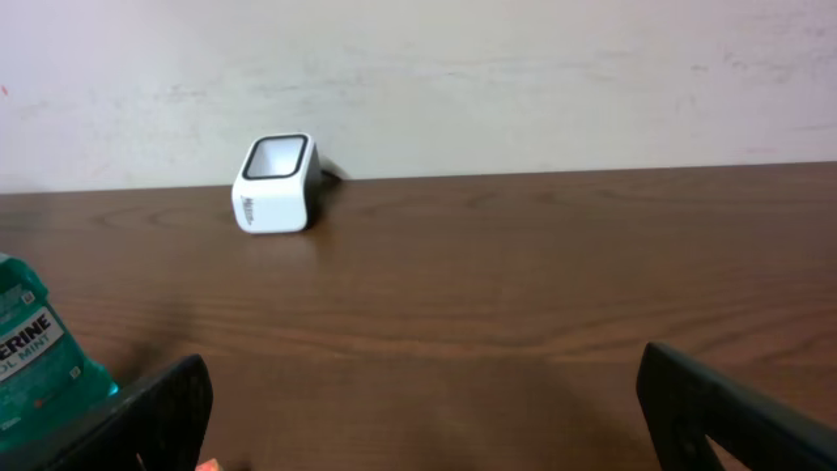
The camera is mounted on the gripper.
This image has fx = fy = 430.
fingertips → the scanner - 42 centimetres.
